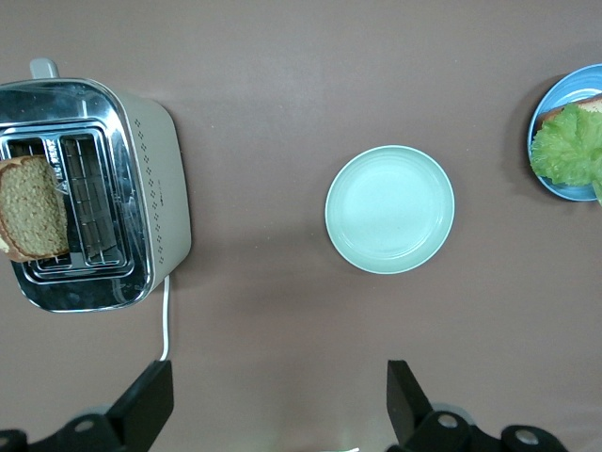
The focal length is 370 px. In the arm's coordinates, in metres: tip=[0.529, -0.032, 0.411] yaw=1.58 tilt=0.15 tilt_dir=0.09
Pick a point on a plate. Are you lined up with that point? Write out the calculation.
Plate: pixel (389, 200)
Where the gripper would land: (293, 205)
Error right in the picture: about 0.150 m
Error up in the picture: about 0.007 m
Picture right, in the arm's axes = (cos(yaw), sin(yaw)) = (cos(1.58), sin(1.58)) = (-0.009, 1.000)
Picture up, in the arm's axes = (-sin(yaw), cos(yaw)) = (-1.000, -0.009)
Move = error right * picture right + error up * picture up = 0.150 * (-0.009, 1.000) + 0.007 * (-1.000, -0.009) = (-0.008, 0.150) m
New position = tip + move = (0.529, -0.032) + (-0.008, 0.150) = (0.521, 0.118) m
Distance to move = sqrt((-0.008)^2 + 0.150^2) = 0.150 m
Lined up (within 0.02 m)? 0.150 >= 0.02, so no
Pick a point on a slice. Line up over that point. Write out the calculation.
Slice: pixel (32, 207)
Where the gripper would land: (293, 205)
Error right in the picture: about -0.264 m
Error up in the picture: about 0.038 m
Picture right, in the arm's axes = (cos(yaw), sin(yaw)) = (cos(1.58), sin(1.58)) = (-0.009, 1.000)
Picture up, in the arm's axes = (-sin(yaw), cos(yaw)) = (-1.000, -0.009)
Move = error right * picture right + error up * picture up = -0.264 * (-0.009, 1.000) + 0.038 * (-1.000, -0.009) = (-0.036, -0.264) m
New position = tip + move = (0.529, -0.032) + (-0.036, -0.264) = (0.493, -0.296) m
Distance to move = sqrt((-0.036)^2 + (-0.264)^2) = 0.266 m
Lined up before moving (within 0.02 m)? 0.266 >= 0.02, so no
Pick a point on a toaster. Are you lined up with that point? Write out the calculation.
Toaster: pixel (107, 140)
Where the gripper would land: (293, 205)
Error right in the picture: about -0.185 m
Error up in the picture: about 0.103 m
Picture right, in the arm's axes = (cos(yaw), sin(yaw)) = (cos(1.58), sin(1.58)) = (-0.009, 1.000)
Picture up, in the arm's axes = (-sin(yaw), cos(yaw)) = (-1.000, -0.009)
Move = error right * picture right + error up * picture up = -0.185 * (-0.009, 1.000) + 0.103 * (-1.000, -0.009) = (-0.101, -0.186) m
New position = tip + move = (0.529, -0.032) + (-0.101, -0.186) = (0.428, -0.218) m
Distance to move = sqrt((-0.101)^2 + (-0.186)^2) = 0.212 m
Lined up (within 0.02 m)? 0.212 >= 0.02, so no
